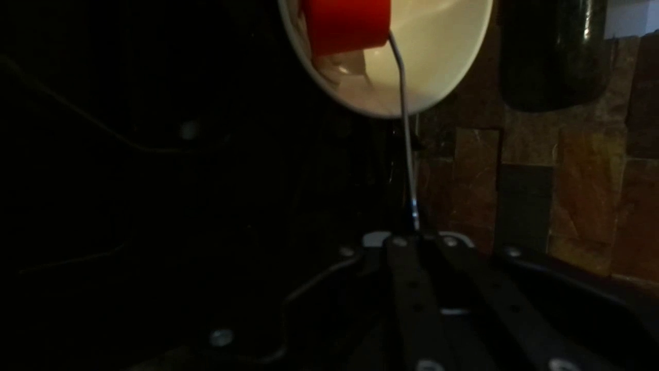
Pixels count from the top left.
In the comparison between point (487, 214) and point (354, 257), the closer to the camera is point (354, 257).
The image puts point (415, 219) at a depth of 15.0 centimetres.
In this image, point (573, 54) is behind point (572, 267) by roughly 16.9 centimetres.
Straight-line distance, point (415, 219) to point (633, 32): 29.2 centimetres.
Subtracting the depth of point (561, 263) from that of point (633, 32) gives 18.7 centimetres.
Between point (354, 257) and point (487, 214), the distance is 30.6 centimetres.
